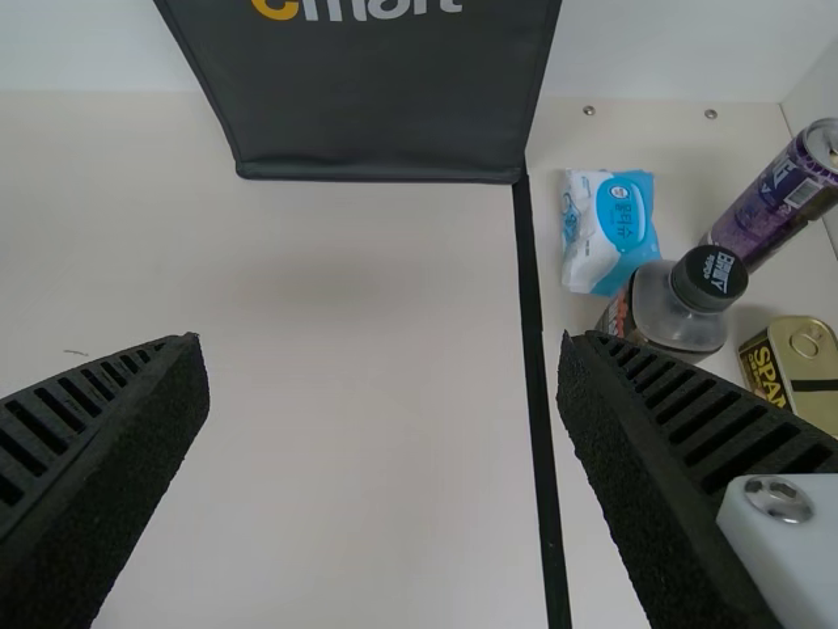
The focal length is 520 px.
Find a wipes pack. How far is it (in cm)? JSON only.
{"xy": [609, 228], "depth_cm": 45.9}
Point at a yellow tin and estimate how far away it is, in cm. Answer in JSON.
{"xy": [795, 367], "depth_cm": 41.8}
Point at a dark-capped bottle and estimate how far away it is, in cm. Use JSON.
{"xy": [676, 308], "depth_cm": 33.3}
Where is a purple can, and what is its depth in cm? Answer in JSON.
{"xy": [775, 198], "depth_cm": 41.1}
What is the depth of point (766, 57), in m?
0.560
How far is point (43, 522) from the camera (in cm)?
6.3
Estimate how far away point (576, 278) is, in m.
0.466
